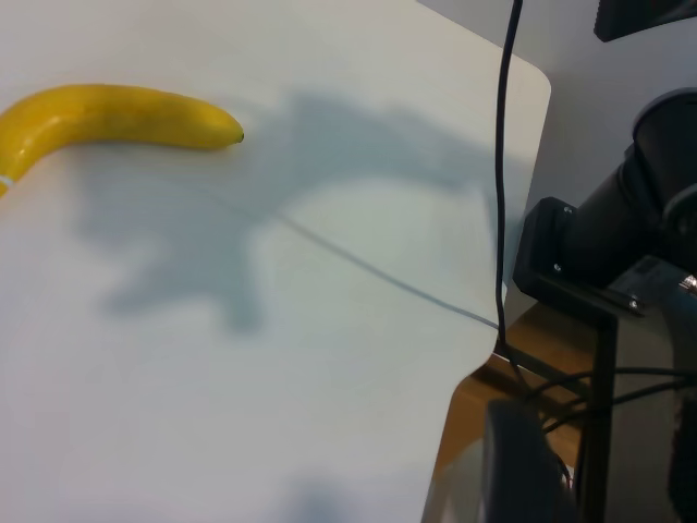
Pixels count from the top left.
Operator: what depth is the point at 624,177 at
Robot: 39.5 centimeters or so.
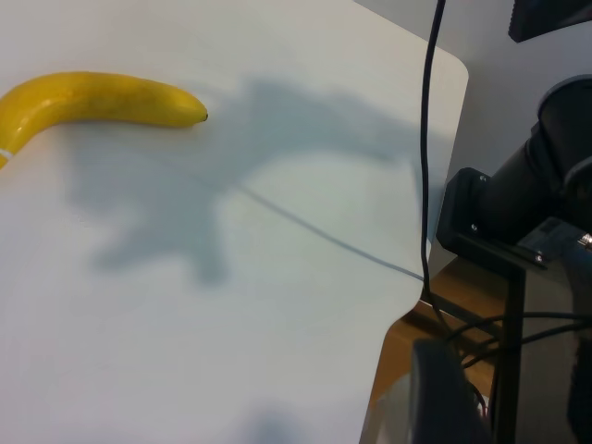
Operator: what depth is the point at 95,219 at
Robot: 35.4 centimeters or so.
